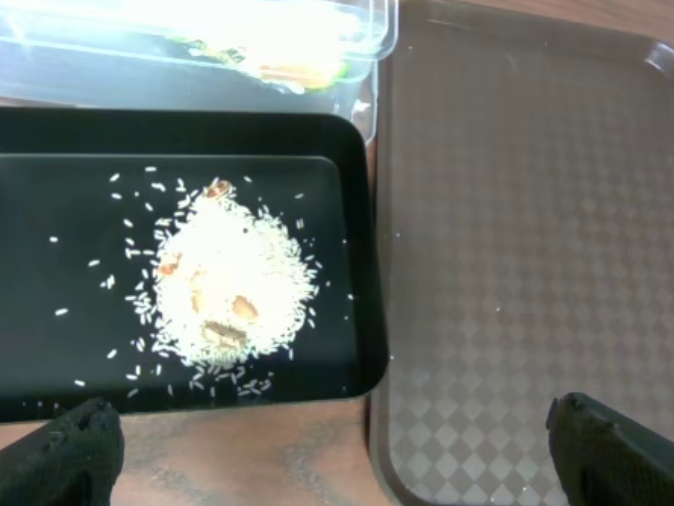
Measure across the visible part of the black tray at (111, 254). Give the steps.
Real size ≈ 18.8 cm
Edges: (101, 110), (122, 411)
Size in pixels = √((122 - 101)² + (411 - 110)²) = 302 px
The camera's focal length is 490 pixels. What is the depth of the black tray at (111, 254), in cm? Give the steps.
Depth = focal length · real size / size in pixels = 490 · 18.8 / 302 = 30.5 cm
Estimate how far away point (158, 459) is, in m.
0.283
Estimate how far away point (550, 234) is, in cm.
37.5
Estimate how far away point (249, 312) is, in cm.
31.0
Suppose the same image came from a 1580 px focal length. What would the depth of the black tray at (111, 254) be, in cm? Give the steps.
Depth = focal length · real size / size in pixels = 1580 · 18.8 / 302 = 98.4 cm
